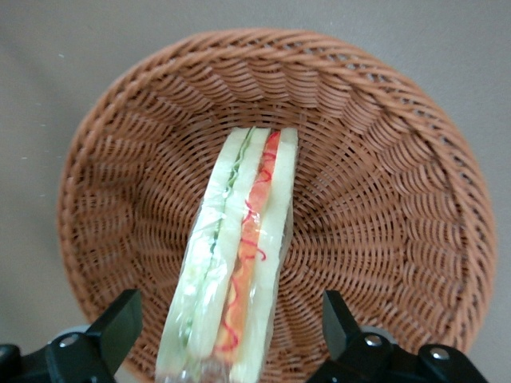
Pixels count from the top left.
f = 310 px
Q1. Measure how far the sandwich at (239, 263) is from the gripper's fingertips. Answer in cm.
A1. 2.3cm

